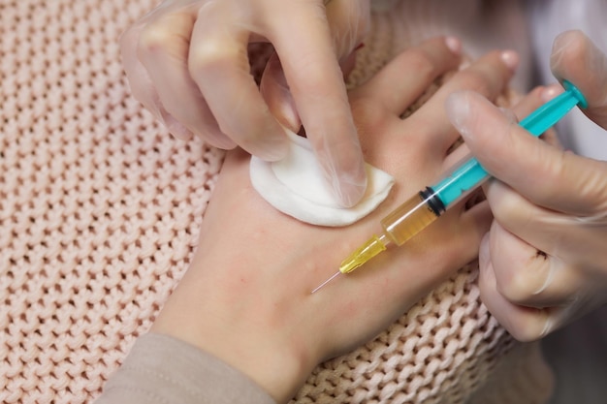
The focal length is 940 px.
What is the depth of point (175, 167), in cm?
37.7
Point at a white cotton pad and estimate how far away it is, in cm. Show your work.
Location: (312, 188)
Opposite edges: (250, 171), (380, 202)
Size in the image = √((380 − 250)² + (202 − 171)²) = 134 px
True size ≈ 4.8 cm
Distance = focal length × true size / size in the image = 940 × 4.8 / 134 = 33.7 cm
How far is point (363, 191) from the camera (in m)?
0.338
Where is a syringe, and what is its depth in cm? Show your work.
Location: (450, 188)
Opposite edges: (312, 293), (578, 91)
Size in the image = √((578 − 312)² + (293 − 91)²) = 334 px
True size ≈ 11.9 cm
Distance = focal length × true size / size in the image = 940 × 11.9 / 334 = 33.5 cm
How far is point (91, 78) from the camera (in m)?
0.392
